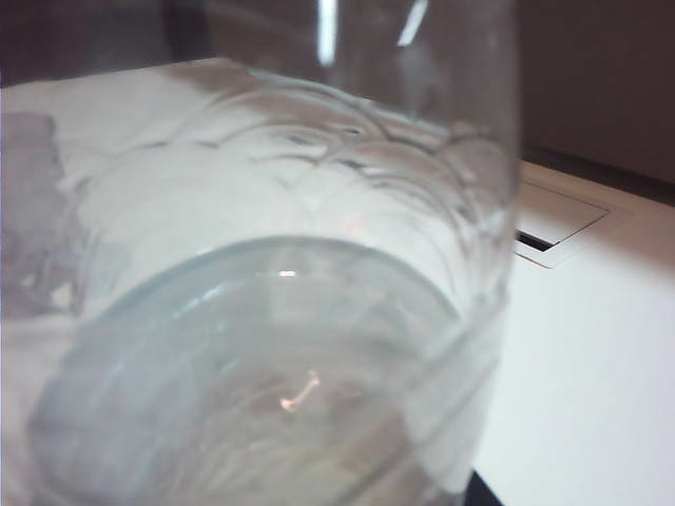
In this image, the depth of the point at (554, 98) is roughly 41.5 cm.
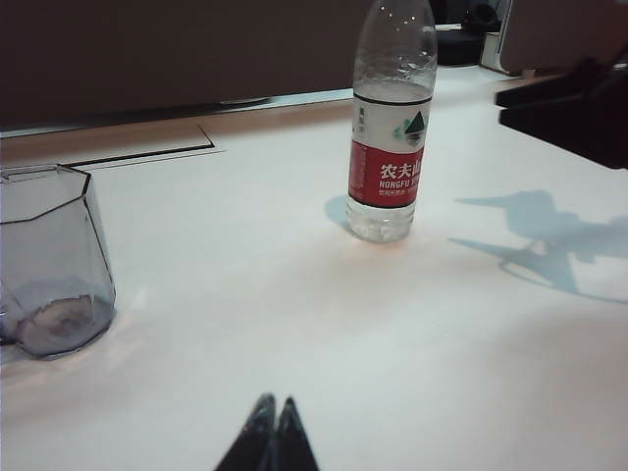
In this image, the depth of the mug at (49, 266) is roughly 25.2 cm.
